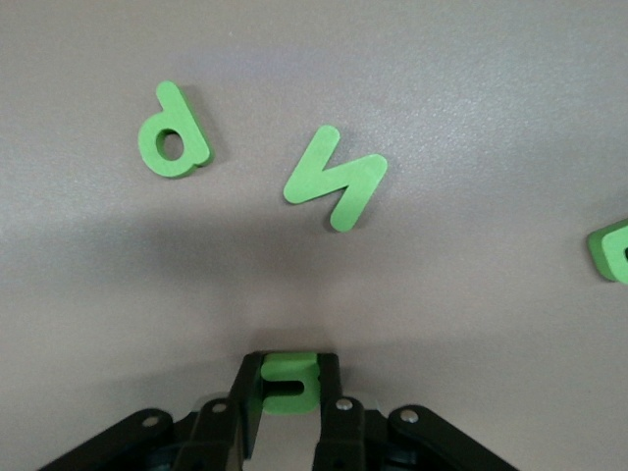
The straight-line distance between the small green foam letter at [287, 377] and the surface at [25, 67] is 6 in.
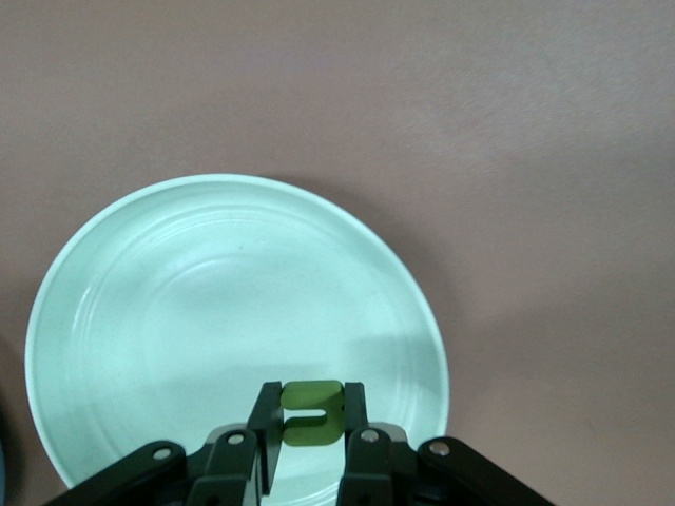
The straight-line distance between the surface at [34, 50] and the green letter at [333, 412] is 9 in.
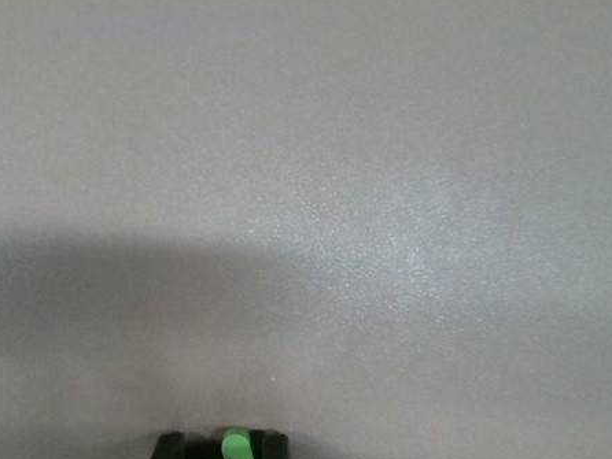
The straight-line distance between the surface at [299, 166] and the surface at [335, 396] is 3 in.
